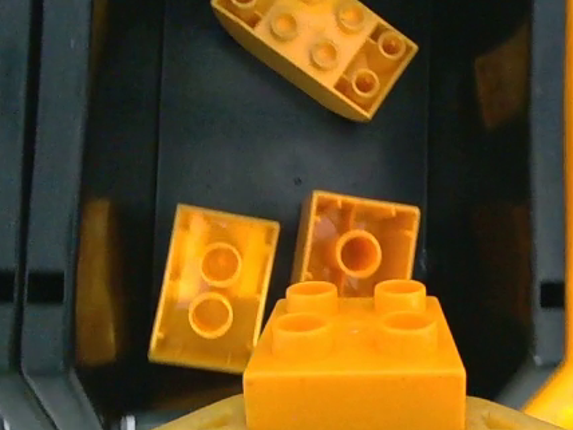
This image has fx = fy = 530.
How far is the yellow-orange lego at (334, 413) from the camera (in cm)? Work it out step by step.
Real size: about 3.0 cm
Opposite edges: (247, 413), (465, 413)
Apparent size = 465 - 247 = 218 px
Distance from the camera = focal length * real size / apparent size = 530 * 3.0 / 218 = 7.3 cm
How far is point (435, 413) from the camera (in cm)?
7.2
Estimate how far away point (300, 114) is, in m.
0.19
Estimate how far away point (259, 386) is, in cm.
7.2
